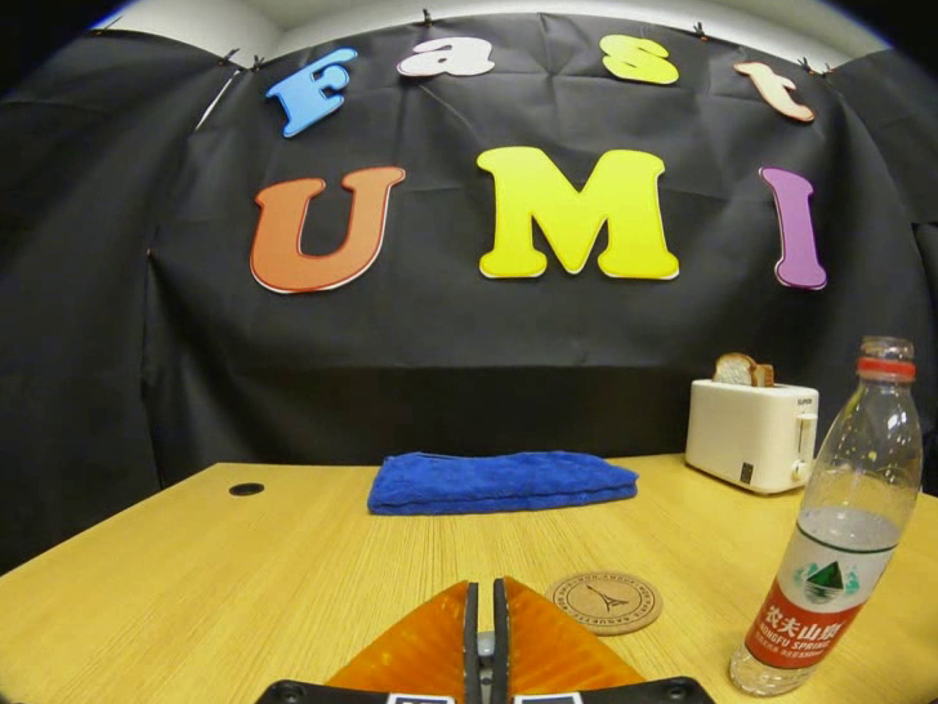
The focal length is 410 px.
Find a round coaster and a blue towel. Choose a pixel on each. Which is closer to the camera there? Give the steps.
Round coaster: at (606, 598), depth ≈ 28.5 cm
Blue towel: at (428, 482), depth ≈ 49.5 cm
Compare the depths: 28.5 < 49.5
Closer to the camera: round coaster
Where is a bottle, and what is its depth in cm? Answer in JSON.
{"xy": [812, 609], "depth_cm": 12.4}
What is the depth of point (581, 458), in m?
0.589
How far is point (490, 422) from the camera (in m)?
0.660
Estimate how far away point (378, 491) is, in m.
0.486
